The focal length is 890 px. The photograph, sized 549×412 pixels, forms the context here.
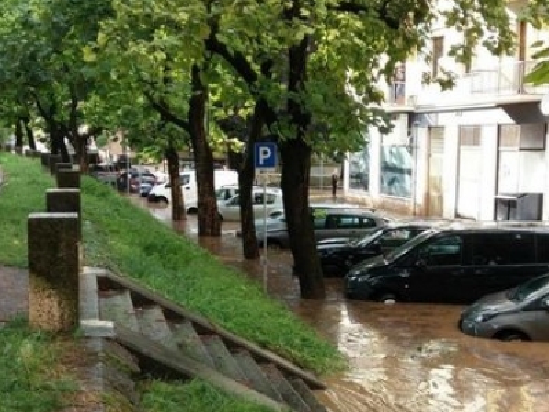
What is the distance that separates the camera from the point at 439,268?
16.1 metres

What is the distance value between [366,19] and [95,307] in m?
8.09

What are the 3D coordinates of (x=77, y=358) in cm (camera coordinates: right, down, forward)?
(-122, 95, 554)

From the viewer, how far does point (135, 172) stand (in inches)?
1969

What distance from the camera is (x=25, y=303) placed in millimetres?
7603

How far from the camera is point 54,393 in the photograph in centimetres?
475

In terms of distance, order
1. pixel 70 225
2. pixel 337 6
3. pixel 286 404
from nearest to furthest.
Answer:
pixel 70 225 → pixel 286 404 → pixel 337 6

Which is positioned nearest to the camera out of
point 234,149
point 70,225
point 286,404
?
point 70,225

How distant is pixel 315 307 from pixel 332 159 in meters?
2.72

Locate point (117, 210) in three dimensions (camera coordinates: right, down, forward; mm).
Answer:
(-3471, 97, 19917)

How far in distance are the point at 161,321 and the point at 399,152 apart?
3135cm

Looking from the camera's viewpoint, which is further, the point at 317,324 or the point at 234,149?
the point at 234,149

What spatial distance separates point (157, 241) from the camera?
15854mm

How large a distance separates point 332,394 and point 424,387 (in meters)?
1.50

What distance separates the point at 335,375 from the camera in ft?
34.8

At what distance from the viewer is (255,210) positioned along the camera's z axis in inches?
1163

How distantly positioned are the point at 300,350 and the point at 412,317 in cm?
466

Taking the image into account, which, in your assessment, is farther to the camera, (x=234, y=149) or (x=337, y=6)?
(x=234, y=149)

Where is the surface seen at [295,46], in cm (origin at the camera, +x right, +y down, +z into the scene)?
(34, -256, 1431)

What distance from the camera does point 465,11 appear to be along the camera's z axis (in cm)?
1458

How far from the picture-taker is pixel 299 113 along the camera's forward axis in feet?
50.0

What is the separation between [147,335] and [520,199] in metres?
22.8

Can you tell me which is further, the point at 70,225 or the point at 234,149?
the point at 234,149
